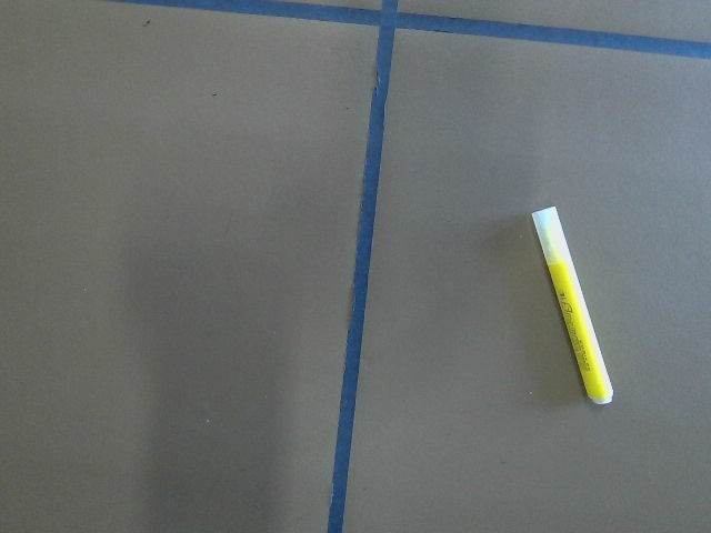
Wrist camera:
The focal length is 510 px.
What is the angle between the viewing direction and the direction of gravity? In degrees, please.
Around 2 deg.

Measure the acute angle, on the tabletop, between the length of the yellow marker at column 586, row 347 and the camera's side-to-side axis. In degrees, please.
Around 73 deg.

